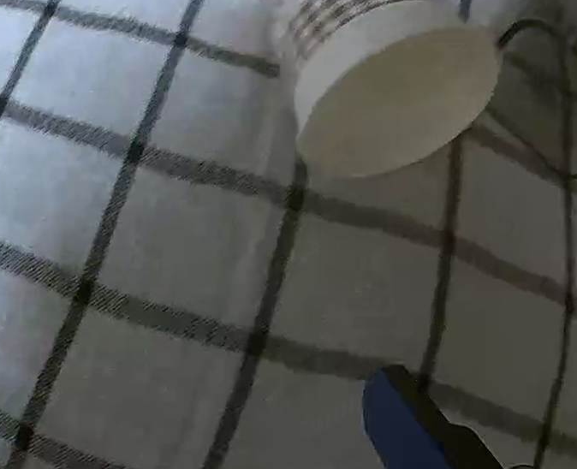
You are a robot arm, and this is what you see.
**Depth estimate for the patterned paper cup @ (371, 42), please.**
~13.6 cm

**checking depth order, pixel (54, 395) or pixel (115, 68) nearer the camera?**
Pixel (54, 395)

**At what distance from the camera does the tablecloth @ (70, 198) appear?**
~17.3 cm

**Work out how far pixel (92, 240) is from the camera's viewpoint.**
~16.9 cm

